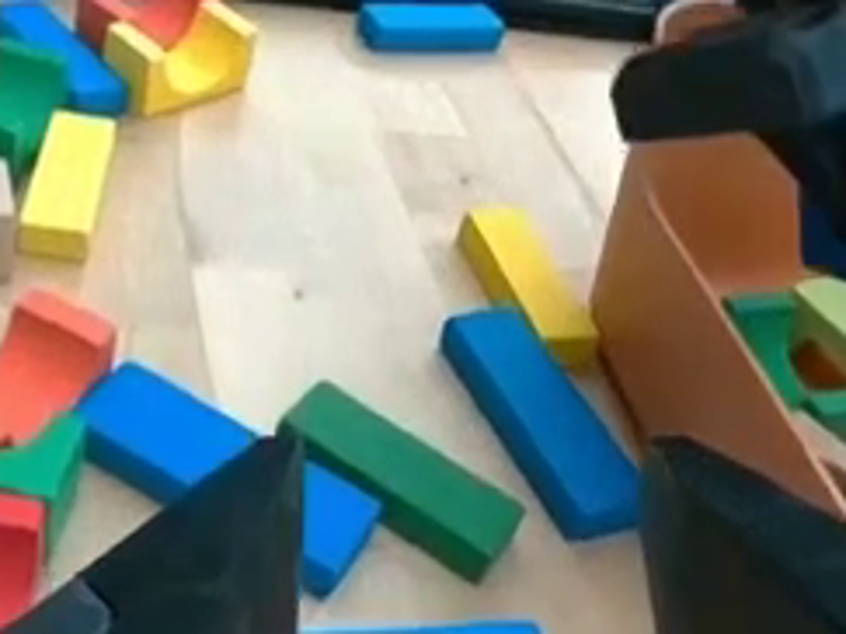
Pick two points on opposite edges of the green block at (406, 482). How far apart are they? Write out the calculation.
True size ≈ 7.2 cm
Edge pixels: (295, 408), (503, 547)
Apparent size = sqrt((503 - 295)^2 + (547 - 408)^2) = 250 px
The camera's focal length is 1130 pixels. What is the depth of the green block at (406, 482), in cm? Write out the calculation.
Depth = focal length * true size / apparent size = 1130 * 7.2 / 250 = 32.5 cm
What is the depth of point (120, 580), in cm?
7.4
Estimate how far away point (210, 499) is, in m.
0.089
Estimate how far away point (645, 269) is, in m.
0.360
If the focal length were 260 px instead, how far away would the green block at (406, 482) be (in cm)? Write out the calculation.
Depth = focal length * true size / apparent size = 260 * 7.2 / 250 = 7.5 cm
